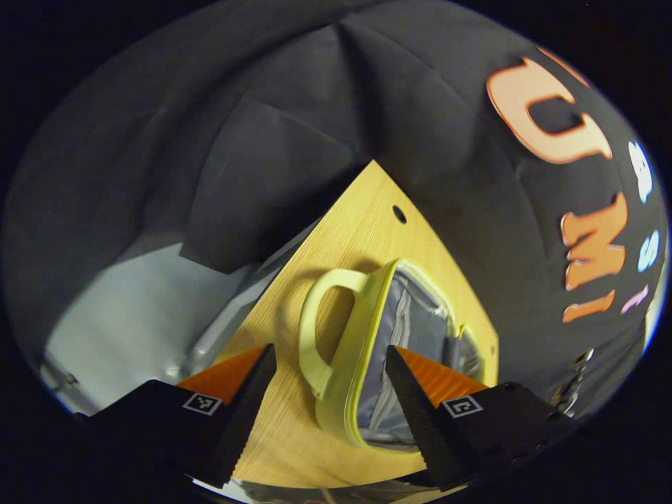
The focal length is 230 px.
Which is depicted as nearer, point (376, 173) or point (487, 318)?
point (376, 173)

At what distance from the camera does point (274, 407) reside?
6.13 inches

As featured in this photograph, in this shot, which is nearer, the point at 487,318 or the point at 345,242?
the point at 345,242

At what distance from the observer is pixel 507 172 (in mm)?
423

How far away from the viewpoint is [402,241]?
48.0cm

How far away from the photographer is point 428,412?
0.07 metres

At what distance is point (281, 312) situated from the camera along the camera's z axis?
8.20 inches

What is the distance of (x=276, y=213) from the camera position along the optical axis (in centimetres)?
70.7

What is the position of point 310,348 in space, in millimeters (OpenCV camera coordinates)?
(-23, 102, 189)

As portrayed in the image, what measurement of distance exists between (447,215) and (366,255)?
396 mm

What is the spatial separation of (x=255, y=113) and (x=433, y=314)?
636mm

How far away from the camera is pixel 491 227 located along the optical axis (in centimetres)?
55.7

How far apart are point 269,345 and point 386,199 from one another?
462 millimetres

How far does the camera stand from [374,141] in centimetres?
51.9

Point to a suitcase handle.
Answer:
(316, 329)

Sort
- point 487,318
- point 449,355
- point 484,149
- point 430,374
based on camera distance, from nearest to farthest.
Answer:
point 430,374 → point 449,355 → point 484,149 → point 487,318

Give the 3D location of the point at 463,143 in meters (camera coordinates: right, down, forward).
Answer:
(0.317, -0.307, 0.432)

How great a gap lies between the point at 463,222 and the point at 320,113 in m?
0.53
